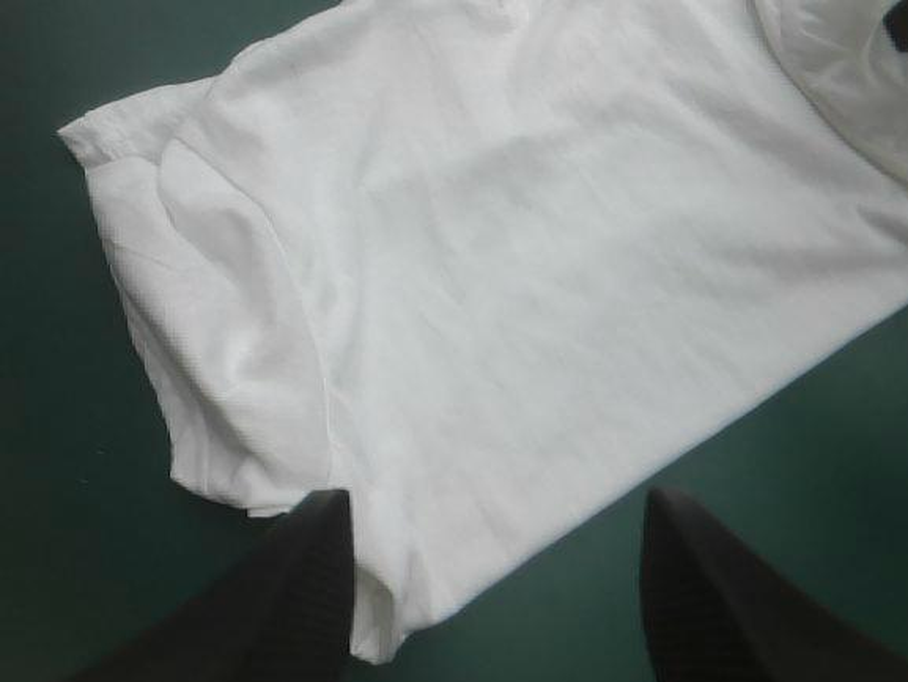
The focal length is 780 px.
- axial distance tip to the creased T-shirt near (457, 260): 27.2 centimeters
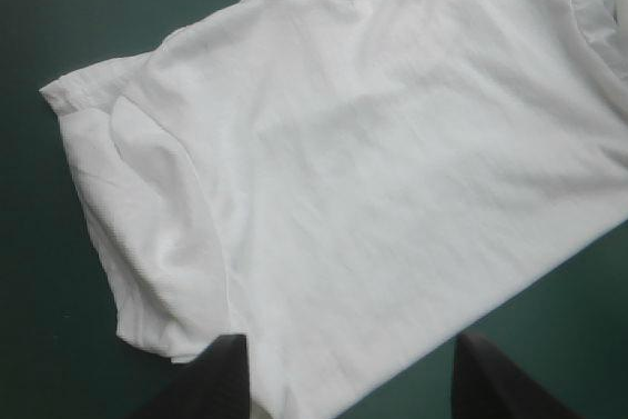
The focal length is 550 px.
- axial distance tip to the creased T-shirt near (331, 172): 27.7 centimeters
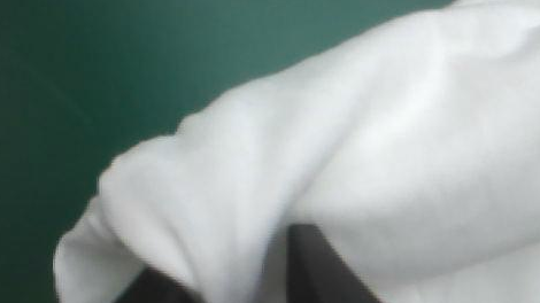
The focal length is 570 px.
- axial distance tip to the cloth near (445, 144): 3.6 centimeters
